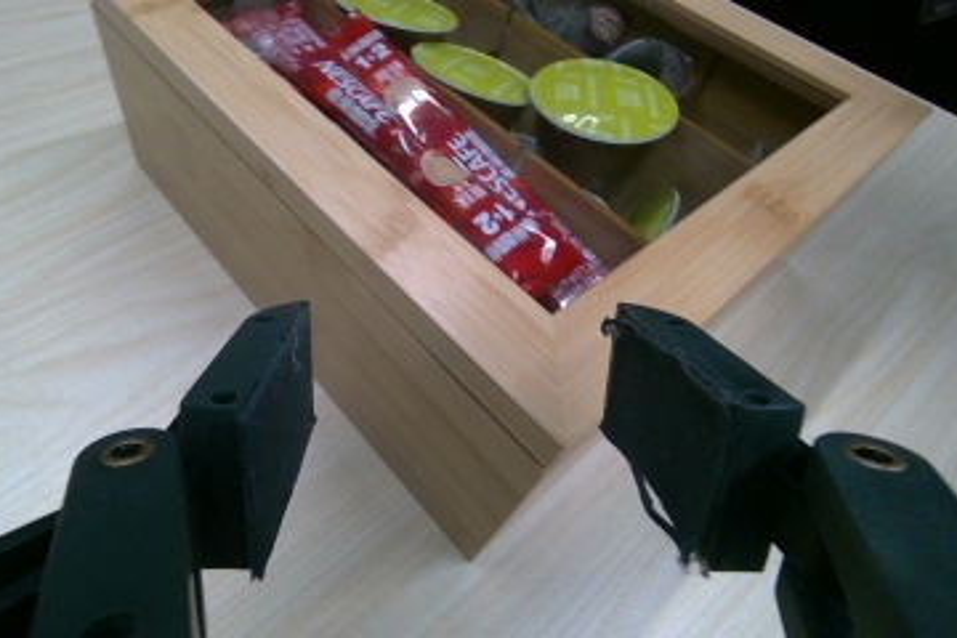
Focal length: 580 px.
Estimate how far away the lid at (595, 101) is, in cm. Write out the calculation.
Actual size: about 5.3 cm
Opposite edges: (532, 101), (676, 101)
Size in the image = 676 - 532 = 144 px
Distance = focal length * actual size / size in the image = 580 * 5.3 / 144 = 21.3 cm
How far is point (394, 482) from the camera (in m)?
0.194
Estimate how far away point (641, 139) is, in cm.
19.4
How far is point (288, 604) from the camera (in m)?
0.168
